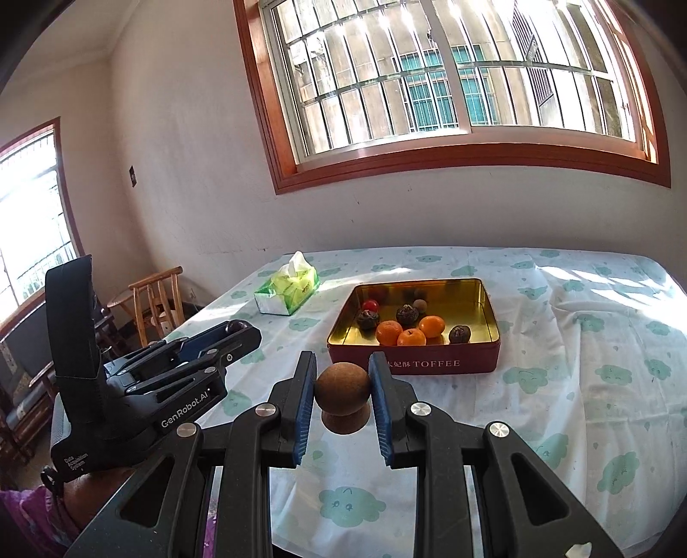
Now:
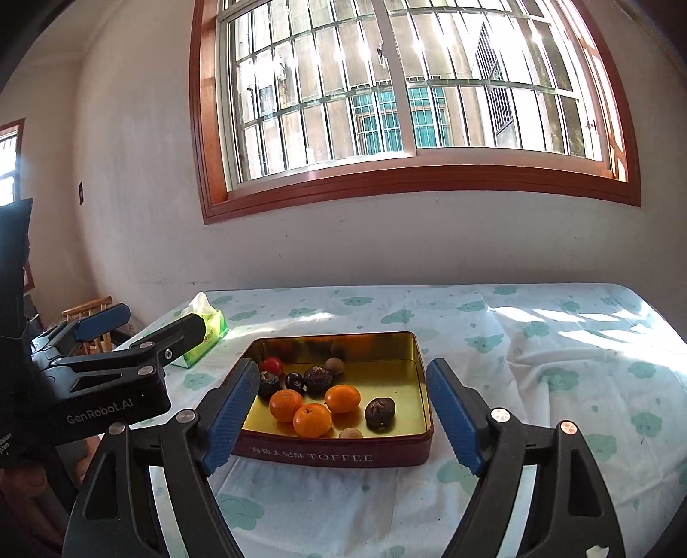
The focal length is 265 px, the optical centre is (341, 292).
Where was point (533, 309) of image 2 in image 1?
[572, 270]
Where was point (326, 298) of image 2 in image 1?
[401, 256]
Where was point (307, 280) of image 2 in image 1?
[378, 243]
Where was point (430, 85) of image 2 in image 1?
[477, 66]
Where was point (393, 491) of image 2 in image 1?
[474, 389]
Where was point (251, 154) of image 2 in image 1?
[315, 130]
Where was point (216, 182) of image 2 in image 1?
[285, 155]
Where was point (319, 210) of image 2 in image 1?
[388, 180]
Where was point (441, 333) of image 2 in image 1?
[499, 284]
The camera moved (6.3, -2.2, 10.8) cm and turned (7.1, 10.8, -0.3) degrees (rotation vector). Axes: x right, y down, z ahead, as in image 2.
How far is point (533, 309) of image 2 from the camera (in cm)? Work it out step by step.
Same point in image 1: (572, 270)
Lens distortion: too large to triangulate
Estimated depth ≈ 42.0 cm
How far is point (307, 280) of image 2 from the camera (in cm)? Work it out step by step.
Same point in image 1: (378, 243)
Lens distortion: small
Without the rotation = (378, 243) rotated by (-7.1, -10.8, 0.3) degrees = (328, 277)
Parallax in x = 328 - 307 = 21 px
Pixels from centre = 328 - 341 = -13 px
Depth = (focal length · move right - pixels from centre · move ahead) / parallax = (265 · 6.3 - (-13) · 10.8) / 21 = (1669.5 - (-140.4)) / 21 = 1809.9 / 21 = 86.2 cm
